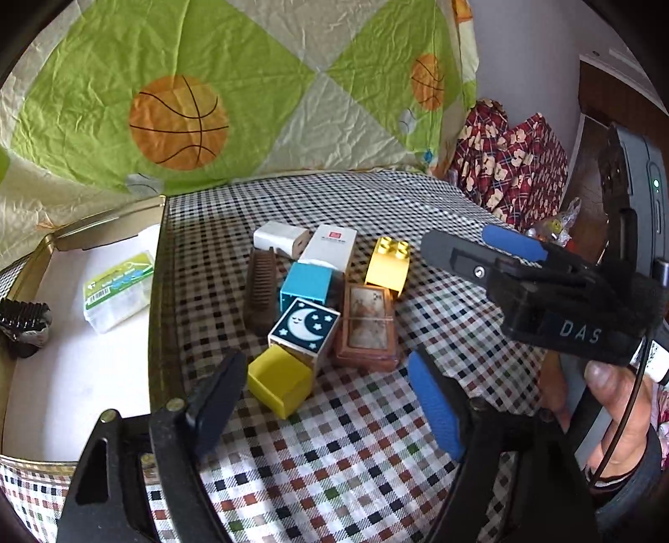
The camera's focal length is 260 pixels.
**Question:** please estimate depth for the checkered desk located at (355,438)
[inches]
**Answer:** Around 5.0 in

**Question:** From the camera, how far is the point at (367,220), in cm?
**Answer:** Around 34.2 cm

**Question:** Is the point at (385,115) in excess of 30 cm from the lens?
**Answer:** Yes

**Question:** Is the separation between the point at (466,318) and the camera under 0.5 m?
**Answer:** Yes

